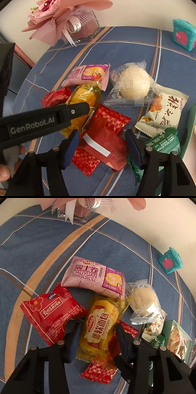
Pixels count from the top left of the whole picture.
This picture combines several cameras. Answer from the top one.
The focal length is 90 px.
What's the depth of the dark red pack at 107,148 in this frame?
=> Maybe 9.9 centimetres.
Depth check: which is nearer the camera, point 96,67 or the cream pack at 164,114?
=> The cream pack at 164,114 is closest.
Is point 117,89 in excess of 10 centimetres from the lens?
=> yes
distance the green pack at 163,143 and the cream pack at 164,114
=> I get 4.3 centimetres.
